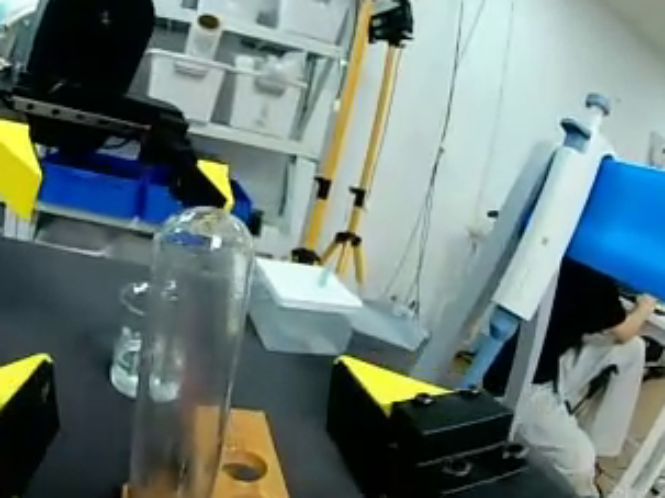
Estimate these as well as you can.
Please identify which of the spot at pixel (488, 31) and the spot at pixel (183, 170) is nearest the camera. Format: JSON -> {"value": "spot at pixel (183, 170)"}
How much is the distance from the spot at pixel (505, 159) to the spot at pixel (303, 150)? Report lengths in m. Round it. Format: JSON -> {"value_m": 1.6}
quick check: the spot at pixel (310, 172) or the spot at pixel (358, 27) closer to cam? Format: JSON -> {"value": "spot at pixel (358, 27)"}
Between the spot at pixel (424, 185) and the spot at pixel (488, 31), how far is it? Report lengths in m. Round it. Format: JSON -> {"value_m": 1.1}
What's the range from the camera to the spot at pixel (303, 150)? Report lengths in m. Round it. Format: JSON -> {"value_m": 1.8}
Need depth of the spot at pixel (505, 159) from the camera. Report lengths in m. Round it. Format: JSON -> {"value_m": 2.8}
